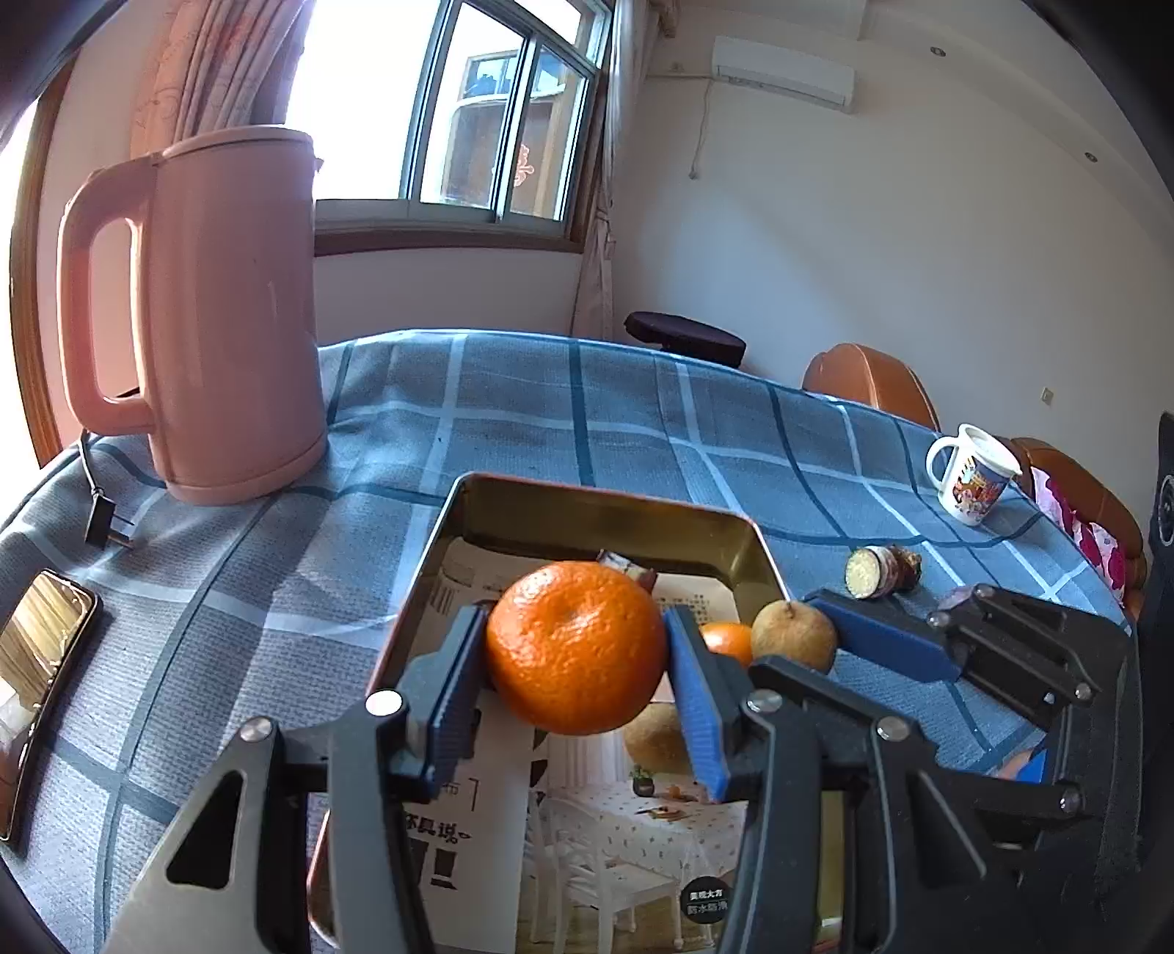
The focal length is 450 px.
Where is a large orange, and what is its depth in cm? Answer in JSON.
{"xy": [577, 647], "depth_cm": 9.8}
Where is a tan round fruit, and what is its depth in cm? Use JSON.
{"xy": [789, 627], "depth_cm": 11.5}
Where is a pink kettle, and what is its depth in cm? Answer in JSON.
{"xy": [226, 419], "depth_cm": 20.6}
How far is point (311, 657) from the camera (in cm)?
15.5
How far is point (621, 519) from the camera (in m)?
0.22
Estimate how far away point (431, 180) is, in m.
1.17
